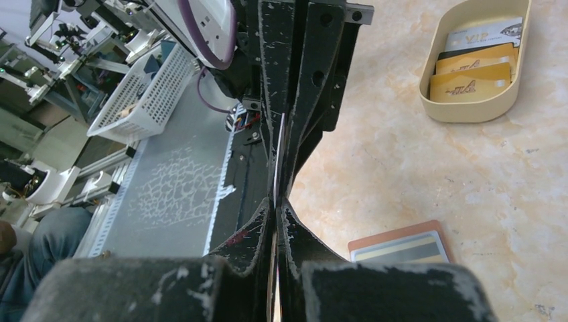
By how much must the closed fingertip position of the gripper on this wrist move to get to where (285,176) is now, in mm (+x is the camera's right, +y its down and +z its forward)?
(4, -12, 26)

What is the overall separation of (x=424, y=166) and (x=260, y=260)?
330 millimetres

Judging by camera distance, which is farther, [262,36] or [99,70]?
[99,70]

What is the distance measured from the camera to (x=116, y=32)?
1.331 meters

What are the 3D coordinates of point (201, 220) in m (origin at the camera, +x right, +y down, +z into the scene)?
(-0.148, 0.102, 0.519)

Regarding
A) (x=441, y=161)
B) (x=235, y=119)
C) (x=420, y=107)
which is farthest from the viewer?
(x=235, y=119)

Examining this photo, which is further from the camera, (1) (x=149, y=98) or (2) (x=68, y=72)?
(2) (x=68, y=72)

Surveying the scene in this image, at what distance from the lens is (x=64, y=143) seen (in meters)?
4.100

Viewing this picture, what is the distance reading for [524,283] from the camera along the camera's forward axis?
0.247 m

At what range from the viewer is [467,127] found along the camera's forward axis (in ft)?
1.148

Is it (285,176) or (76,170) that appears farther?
(76,170)

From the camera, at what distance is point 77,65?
271.7cm

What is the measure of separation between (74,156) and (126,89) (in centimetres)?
397.1

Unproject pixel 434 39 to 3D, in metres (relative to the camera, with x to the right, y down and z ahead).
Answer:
(0.207, -0.170, 0.397)

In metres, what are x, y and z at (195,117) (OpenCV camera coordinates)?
(-0.232, -0.120, 0.755)

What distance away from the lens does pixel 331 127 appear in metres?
0.228

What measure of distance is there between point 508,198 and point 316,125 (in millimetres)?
220

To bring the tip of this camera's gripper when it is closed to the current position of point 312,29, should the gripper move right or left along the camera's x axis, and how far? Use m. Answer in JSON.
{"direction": "right", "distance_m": 0.020}

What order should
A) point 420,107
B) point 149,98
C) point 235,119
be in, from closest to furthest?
point 420,107 < point 235,119 < point 149,98

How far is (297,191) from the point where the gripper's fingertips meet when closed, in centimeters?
29.5

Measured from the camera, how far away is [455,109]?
0.338 meters

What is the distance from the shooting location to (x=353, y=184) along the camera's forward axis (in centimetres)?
39.4

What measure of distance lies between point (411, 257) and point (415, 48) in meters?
0.342

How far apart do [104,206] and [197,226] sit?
16.35 inches

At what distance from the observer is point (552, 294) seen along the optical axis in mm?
235

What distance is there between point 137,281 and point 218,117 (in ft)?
2.243

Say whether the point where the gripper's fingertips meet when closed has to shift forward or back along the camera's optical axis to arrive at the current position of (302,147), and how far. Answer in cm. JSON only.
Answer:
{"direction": "forward", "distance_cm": 6.1}
